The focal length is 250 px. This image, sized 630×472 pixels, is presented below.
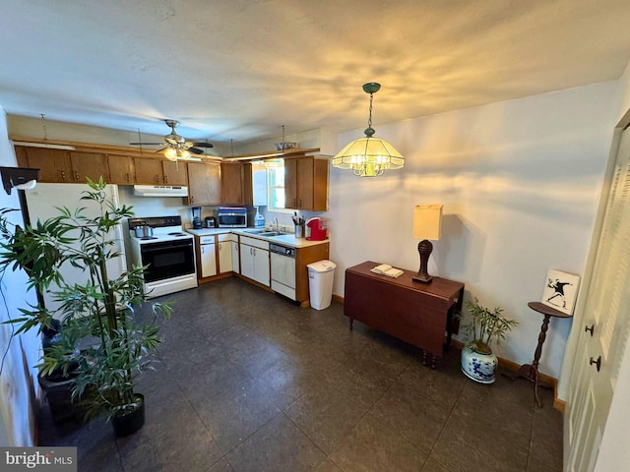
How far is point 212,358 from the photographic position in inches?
97.0

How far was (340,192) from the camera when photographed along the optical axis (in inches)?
139

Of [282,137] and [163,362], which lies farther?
[282,137]

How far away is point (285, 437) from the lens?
5.55 ft

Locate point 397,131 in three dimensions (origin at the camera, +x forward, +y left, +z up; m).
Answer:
(2.88, -0.95, 1.21)

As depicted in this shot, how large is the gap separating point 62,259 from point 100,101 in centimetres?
193

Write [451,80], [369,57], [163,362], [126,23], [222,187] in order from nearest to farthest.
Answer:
1. [126,23]
2. [369,57]
3. [451,80]
4. [163,362]
5. [222,187]

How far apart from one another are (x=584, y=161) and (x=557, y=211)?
40cm

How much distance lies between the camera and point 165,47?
1.42m

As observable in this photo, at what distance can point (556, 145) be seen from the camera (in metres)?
1.97

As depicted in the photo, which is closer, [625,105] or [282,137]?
[625,105]

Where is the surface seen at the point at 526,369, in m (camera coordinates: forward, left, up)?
(2.18, -1.85, -1.17)

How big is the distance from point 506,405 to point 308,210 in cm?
294

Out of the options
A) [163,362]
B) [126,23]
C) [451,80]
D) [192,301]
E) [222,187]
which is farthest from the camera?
[222,187]

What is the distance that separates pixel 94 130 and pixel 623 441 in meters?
5.28

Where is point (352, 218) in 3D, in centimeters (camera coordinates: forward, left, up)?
(344, -52, 24)

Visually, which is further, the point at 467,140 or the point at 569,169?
the point at 467,140

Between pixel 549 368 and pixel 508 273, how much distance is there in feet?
2.76

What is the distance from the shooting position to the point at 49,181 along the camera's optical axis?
3.03 meters

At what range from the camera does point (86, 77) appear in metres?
1.82

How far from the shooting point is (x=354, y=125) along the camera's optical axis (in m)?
3.08

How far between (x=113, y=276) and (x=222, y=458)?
9.27 feet

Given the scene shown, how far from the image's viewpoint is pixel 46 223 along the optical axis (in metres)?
1.18
